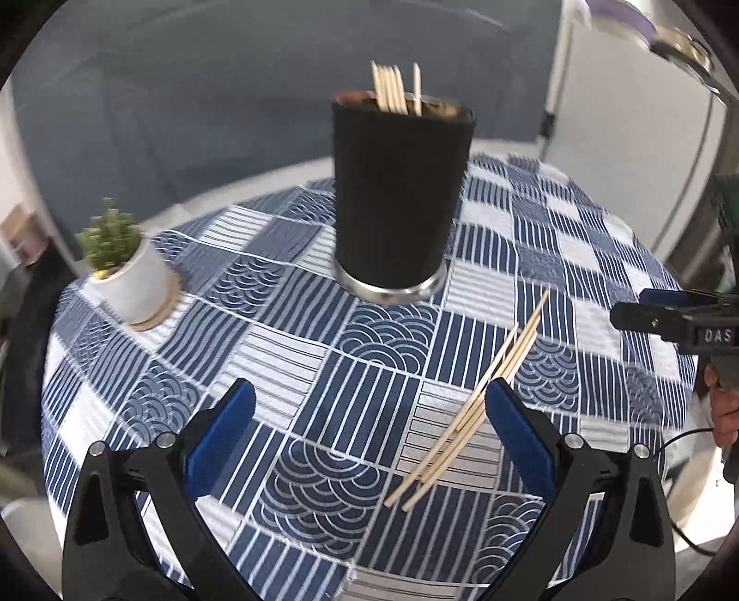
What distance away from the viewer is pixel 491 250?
1.025 ft

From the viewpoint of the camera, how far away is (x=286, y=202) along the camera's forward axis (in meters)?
0.357

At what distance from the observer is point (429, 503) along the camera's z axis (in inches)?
5.89

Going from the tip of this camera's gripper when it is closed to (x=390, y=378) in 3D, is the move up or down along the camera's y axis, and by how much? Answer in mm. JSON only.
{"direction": "down", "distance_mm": 23}

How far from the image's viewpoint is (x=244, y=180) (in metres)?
0.399

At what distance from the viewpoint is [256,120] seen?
0.336 meters

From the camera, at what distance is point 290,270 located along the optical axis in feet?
0.910

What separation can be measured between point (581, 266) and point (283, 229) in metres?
0.396

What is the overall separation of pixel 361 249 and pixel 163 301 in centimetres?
20.1

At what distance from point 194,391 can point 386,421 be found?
15.3 cm

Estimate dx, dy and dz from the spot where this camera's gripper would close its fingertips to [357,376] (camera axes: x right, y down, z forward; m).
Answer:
(-0.008, 0.021, 0.080)

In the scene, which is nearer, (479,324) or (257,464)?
(257,464)

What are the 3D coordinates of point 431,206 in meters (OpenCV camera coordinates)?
(0.045, -0.068, 0.191)

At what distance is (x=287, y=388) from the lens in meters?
0.200

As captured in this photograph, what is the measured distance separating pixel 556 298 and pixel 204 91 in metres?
0.519

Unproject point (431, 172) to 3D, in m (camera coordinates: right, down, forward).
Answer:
(0.041, -0.084, 0.169)

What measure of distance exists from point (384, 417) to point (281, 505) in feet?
0.317

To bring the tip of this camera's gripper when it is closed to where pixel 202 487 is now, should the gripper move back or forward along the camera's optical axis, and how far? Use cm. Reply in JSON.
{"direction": "back", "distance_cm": 7.0}

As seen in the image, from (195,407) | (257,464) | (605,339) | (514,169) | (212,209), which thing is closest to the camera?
(257,464)

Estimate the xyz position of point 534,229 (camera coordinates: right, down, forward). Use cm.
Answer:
(23.8, -10.4, 35.1)

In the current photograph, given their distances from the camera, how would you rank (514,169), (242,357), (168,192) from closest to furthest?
(242,357)
(168,192)
(514,169)

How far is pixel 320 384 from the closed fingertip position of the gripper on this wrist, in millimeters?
86

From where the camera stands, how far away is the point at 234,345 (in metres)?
0.220

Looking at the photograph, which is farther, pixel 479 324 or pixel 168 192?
pixel 168 192

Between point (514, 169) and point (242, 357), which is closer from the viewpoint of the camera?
point (242, 357)

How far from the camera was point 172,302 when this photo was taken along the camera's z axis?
9.40 inches

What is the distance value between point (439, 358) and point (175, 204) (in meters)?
0.437
